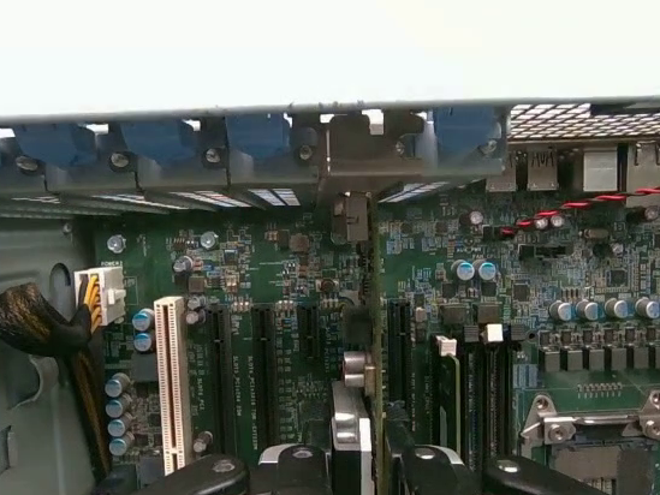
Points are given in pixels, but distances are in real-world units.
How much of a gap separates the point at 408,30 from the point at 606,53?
0.03m

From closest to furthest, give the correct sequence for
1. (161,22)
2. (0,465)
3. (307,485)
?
(161,22), (307,485), (0,465)

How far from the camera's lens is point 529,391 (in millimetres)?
219

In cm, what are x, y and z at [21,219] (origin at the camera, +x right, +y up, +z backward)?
(-11.3, 1.0, -17.1)

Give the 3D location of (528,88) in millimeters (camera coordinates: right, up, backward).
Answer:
(27, 22, -65)

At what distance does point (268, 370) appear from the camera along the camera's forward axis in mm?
213

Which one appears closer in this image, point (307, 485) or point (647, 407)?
point (307, 485)

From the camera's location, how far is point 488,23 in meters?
0.07

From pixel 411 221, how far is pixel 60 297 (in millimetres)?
155

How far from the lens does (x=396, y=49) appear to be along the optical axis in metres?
0.06

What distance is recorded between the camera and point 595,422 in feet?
0.70

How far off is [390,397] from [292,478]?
0.407 ft

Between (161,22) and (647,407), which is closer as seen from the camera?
(161,22)

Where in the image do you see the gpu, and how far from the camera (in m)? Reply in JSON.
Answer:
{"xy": [352, 449], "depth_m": 0.118}

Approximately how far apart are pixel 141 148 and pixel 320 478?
76 millimetres

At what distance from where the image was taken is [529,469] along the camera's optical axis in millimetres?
98

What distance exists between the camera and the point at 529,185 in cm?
20.2

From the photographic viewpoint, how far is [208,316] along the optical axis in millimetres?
209
